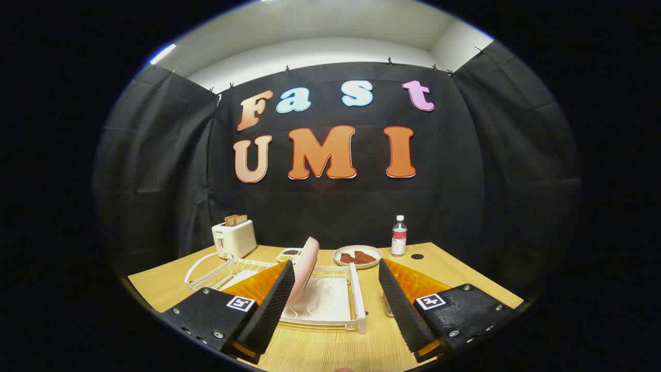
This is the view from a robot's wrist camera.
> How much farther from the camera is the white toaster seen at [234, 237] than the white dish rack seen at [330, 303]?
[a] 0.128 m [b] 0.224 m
b
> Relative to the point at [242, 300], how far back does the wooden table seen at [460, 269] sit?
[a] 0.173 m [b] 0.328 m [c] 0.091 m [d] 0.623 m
b
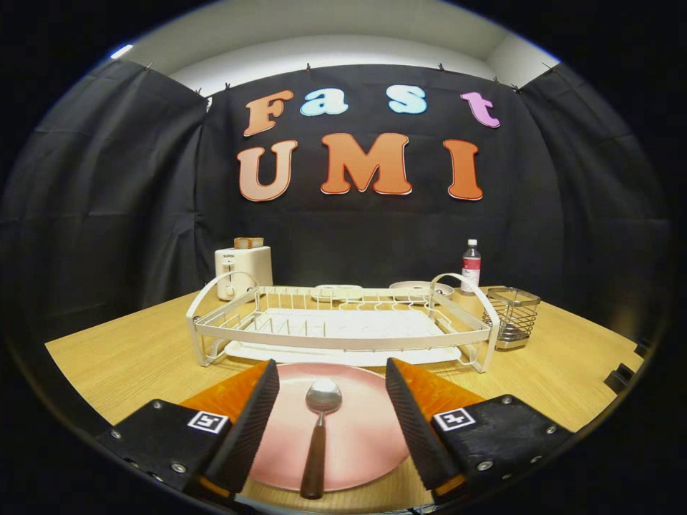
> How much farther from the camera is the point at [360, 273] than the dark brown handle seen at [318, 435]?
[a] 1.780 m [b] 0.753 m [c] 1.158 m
b
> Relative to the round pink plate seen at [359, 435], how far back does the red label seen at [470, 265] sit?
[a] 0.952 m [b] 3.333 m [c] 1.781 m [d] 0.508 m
d
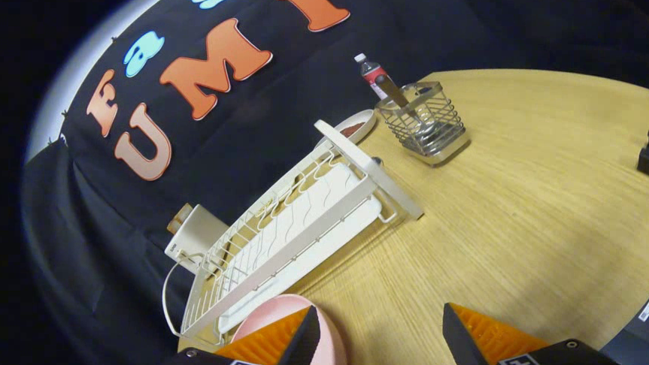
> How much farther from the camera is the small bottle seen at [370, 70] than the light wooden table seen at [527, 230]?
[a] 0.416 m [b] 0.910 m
a
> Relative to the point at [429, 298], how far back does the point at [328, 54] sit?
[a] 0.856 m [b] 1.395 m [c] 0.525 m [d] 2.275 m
c
